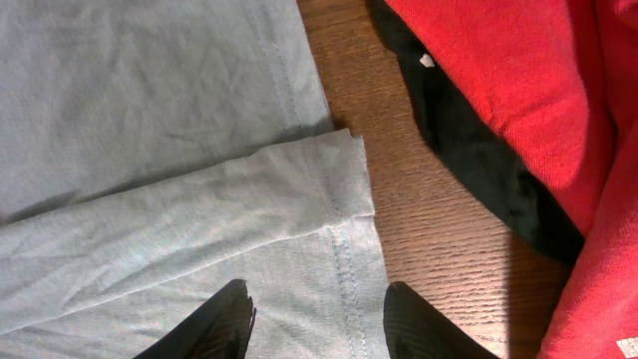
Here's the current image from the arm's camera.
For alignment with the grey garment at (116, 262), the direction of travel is left.
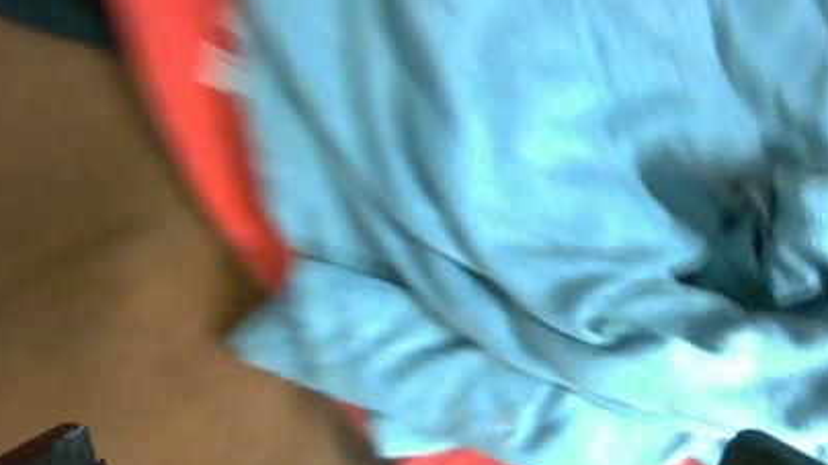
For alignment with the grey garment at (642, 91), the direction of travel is right.
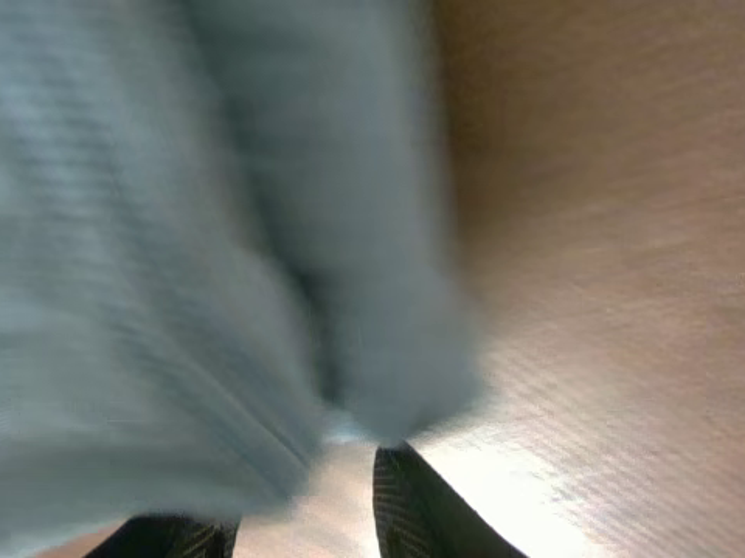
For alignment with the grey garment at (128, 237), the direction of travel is left.
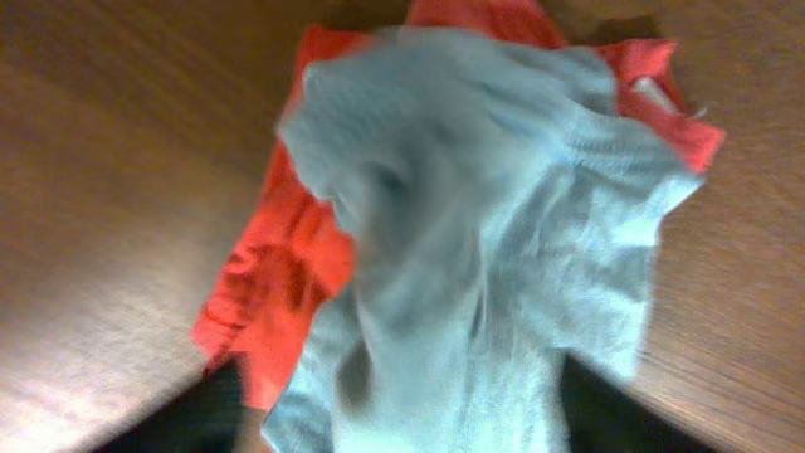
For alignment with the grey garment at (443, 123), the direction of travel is right.
